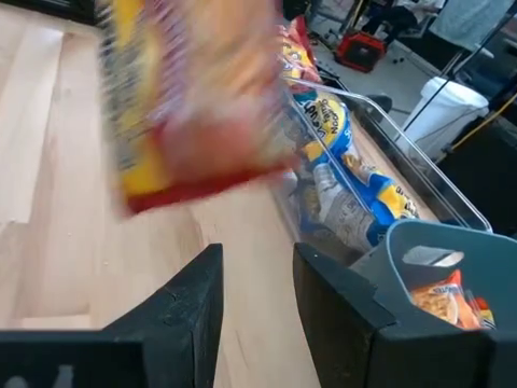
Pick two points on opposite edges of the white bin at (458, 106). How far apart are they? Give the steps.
Actual span ≈ 38.1 cm
Edges: (421, 93), (459, 131)
Apparent span = √((459 − 421)² + (131 − 93)²) = 54 px
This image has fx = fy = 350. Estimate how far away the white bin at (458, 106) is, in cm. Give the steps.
Depth = focal length × actual span / apparent span = 350 × 38.1 / 54 = 246.9 cm
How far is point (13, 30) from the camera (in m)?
0.462
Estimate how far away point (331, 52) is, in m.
4.080
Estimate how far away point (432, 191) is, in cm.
53.4
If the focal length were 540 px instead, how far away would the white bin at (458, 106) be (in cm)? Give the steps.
Depth = focal length × actual span / apparent span = 540 × 38.1 / 54 = 381.0 cm
